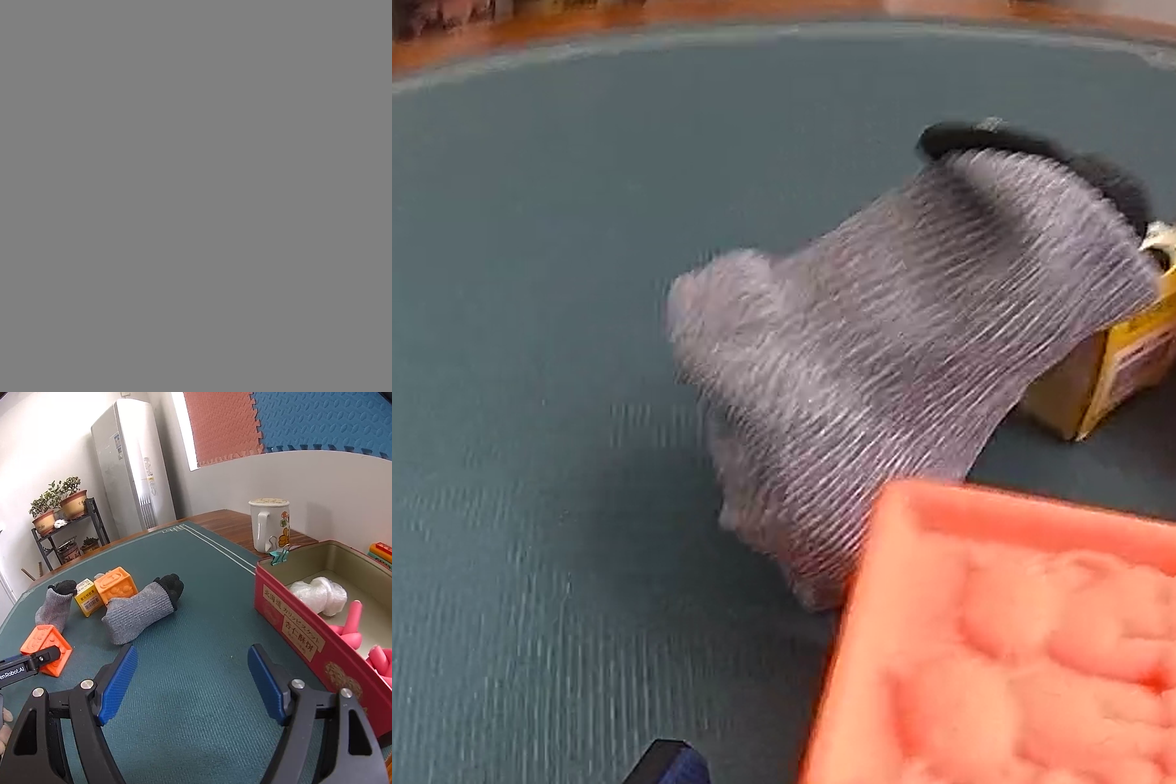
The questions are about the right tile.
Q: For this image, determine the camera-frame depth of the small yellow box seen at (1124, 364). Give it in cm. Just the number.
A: 18.0
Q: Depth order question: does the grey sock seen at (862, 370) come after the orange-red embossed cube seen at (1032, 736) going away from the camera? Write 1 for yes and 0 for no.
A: 1
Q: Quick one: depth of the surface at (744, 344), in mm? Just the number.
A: 138
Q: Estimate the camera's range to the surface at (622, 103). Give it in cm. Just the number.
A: 37.7
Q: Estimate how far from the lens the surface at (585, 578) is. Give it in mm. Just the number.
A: 165
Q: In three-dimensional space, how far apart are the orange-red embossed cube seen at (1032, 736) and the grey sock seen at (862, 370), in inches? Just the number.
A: 2.6
